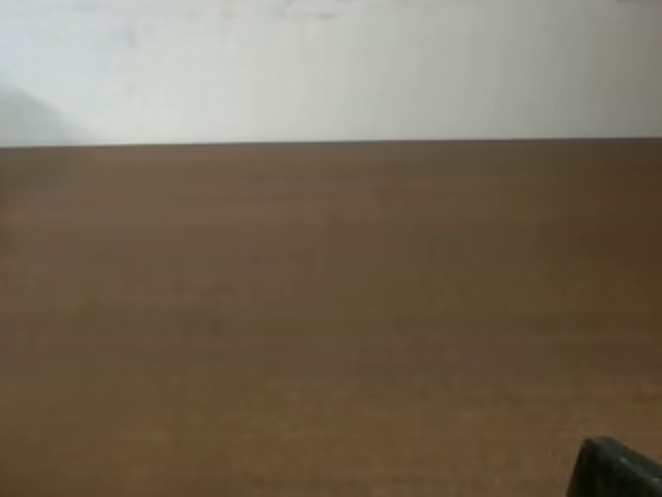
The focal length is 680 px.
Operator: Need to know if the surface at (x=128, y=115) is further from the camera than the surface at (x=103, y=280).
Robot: Yes.
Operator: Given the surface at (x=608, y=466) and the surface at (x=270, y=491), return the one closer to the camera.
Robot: The surface at (x=608, y=466).
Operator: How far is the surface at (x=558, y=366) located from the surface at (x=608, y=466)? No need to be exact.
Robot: Approximately 31 centimetres.
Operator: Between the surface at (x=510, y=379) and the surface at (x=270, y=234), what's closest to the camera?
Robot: The surface at (x=510, y=379).
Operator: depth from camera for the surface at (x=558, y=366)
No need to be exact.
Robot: Approximately 39 centimetres.
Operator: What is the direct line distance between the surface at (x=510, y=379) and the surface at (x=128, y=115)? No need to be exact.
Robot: Approximately 41 centimetres.
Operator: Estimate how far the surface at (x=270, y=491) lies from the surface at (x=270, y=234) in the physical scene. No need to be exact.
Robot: Approximately 22 centimetres.
